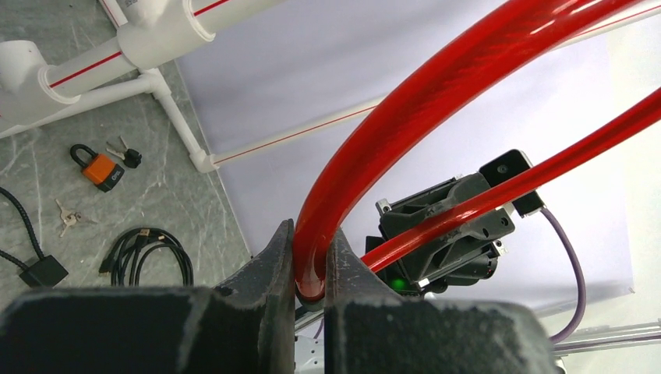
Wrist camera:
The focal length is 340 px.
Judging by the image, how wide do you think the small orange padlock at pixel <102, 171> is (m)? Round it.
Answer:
0.04 meters
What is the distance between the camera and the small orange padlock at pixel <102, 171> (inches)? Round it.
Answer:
19 inches
